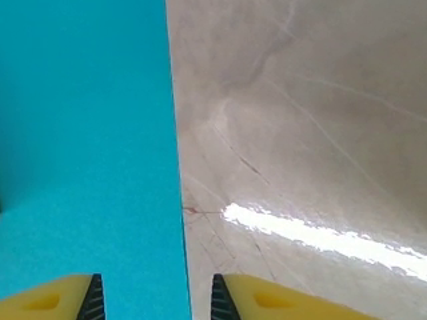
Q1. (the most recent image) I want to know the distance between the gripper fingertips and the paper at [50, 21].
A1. 8.1 cm.

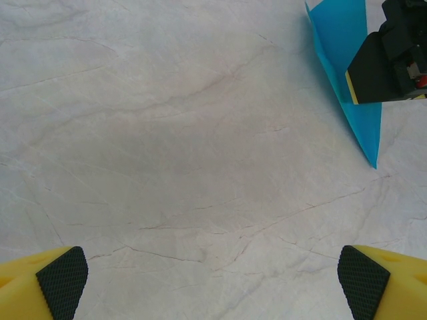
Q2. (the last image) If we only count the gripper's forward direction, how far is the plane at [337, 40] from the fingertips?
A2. 23.4 cm.

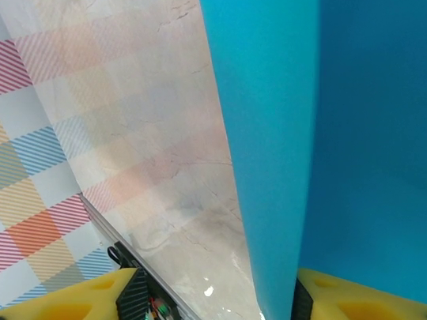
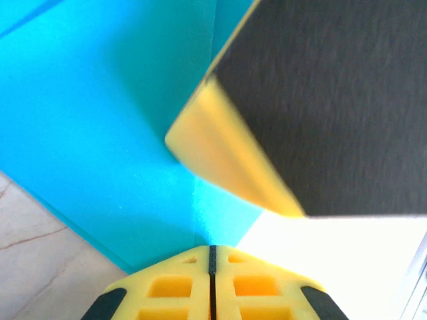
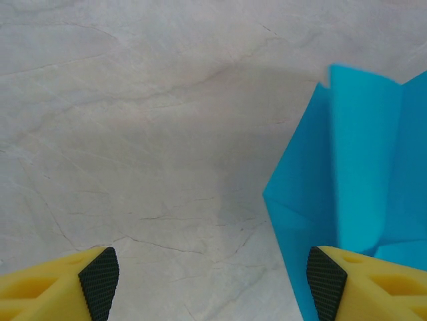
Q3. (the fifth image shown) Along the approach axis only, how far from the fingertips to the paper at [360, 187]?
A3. 4.7 cm.

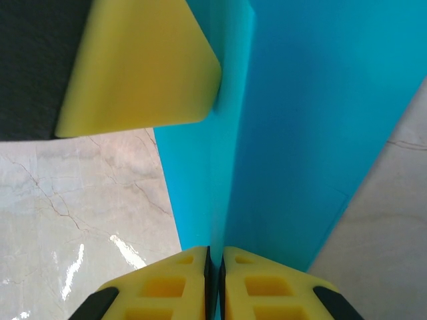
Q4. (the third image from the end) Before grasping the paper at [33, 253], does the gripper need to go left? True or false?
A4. True.

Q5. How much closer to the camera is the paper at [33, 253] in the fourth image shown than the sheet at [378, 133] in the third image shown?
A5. 3.6 cm.

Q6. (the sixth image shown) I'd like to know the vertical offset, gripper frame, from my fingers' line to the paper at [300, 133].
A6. Up: 4.5 cm.

